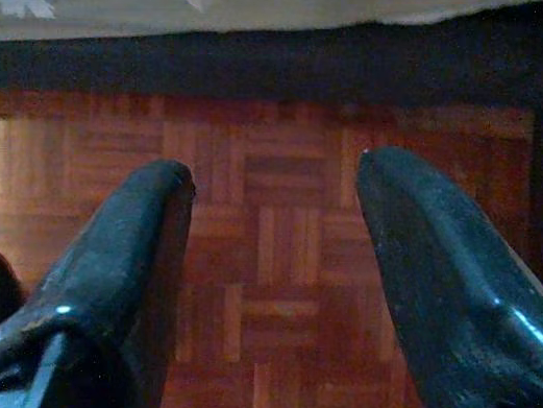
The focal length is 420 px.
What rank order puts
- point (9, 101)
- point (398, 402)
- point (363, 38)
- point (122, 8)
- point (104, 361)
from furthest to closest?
point (398, 402), point (9, 101), point (363, 38), point (122, 8), point (104, 361)

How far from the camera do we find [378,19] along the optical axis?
1.287ft

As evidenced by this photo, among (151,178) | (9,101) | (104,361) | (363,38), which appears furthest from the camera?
(9,101)

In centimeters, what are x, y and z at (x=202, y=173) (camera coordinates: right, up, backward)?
(-11.1, 4.9, -67.7)

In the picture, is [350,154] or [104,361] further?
[350,154]

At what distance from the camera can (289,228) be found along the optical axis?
0.696 metres

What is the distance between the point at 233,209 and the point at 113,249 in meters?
0.626

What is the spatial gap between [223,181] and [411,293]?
0.617 m

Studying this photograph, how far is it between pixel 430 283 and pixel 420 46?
17.25 inches

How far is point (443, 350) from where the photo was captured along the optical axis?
64 millimetres

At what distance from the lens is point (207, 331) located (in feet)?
2.319

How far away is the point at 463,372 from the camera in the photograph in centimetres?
6.0

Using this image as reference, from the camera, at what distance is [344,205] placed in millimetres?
698

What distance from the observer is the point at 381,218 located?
8.9 centimetres

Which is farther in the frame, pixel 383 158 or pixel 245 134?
pixel 245 134

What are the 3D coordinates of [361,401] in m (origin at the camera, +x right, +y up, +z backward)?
(0.162, -0.356, -0.752)

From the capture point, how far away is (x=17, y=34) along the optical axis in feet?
1.331

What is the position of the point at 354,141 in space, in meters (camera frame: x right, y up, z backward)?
(0.138, 0.103, -0.685)

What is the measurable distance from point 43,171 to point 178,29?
385 millimetres

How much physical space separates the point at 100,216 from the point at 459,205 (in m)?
0.058

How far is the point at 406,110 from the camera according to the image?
27.04 inches

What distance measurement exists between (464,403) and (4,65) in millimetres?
570

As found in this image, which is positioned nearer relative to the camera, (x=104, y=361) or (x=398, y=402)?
(x=104, y=361)
